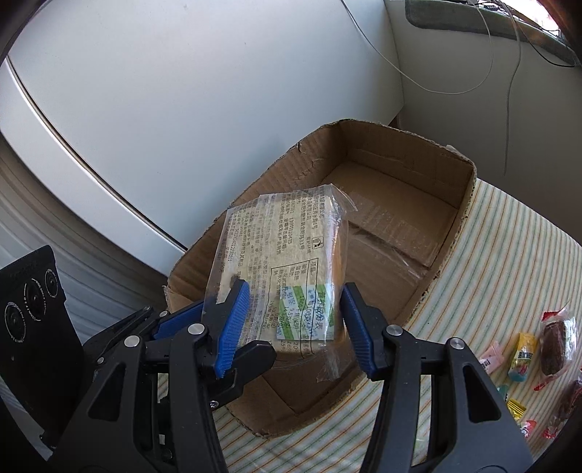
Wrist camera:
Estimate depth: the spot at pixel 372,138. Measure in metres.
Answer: 0.21 m
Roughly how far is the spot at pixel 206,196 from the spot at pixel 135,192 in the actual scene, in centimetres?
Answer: 9 cm
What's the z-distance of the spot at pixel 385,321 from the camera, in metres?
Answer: 0.08 m
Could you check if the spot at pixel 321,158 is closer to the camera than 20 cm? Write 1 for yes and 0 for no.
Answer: 0
